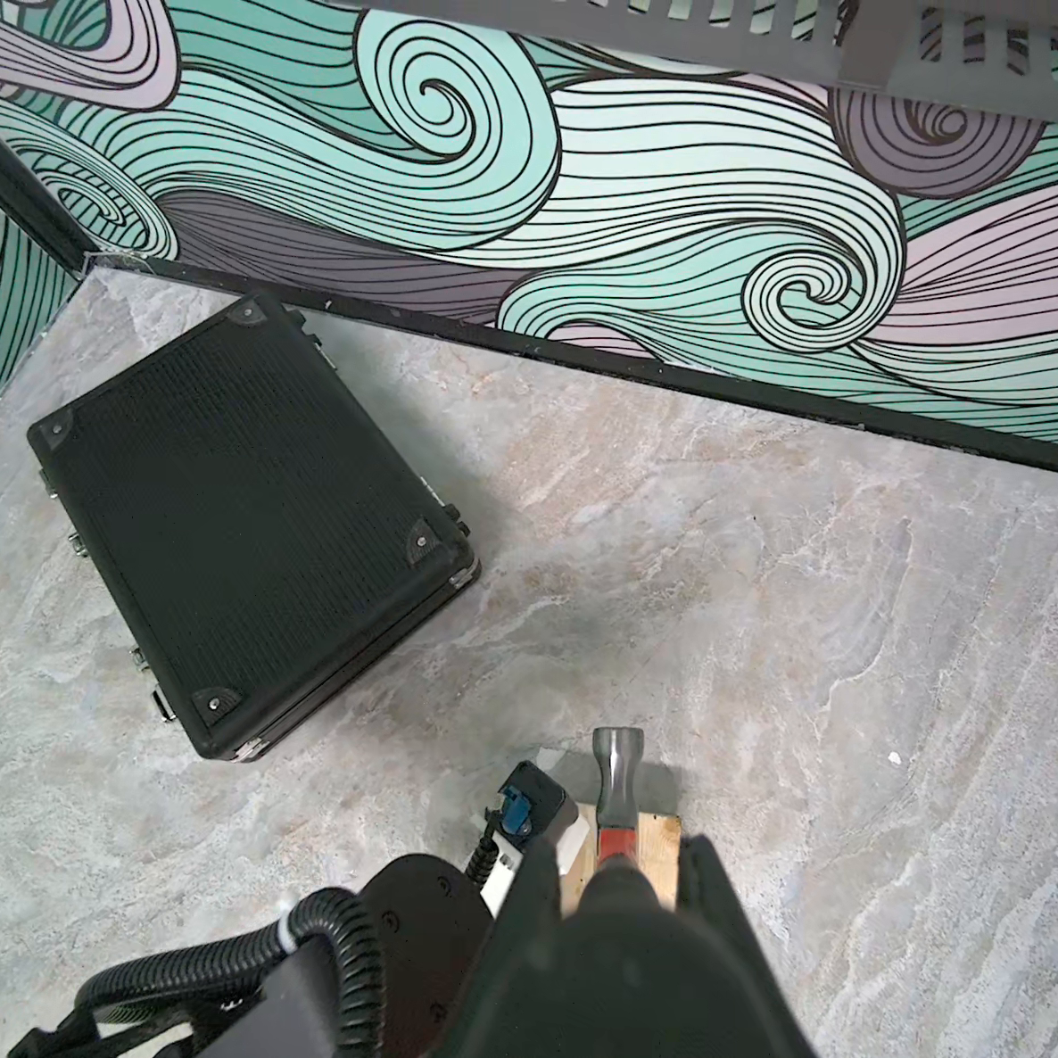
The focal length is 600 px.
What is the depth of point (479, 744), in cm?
43.4
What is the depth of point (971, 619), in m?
0.48
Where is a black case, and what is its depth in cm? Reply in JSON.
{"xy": [276, 548], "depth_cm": 42.6}
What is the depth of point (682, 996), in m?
0.07
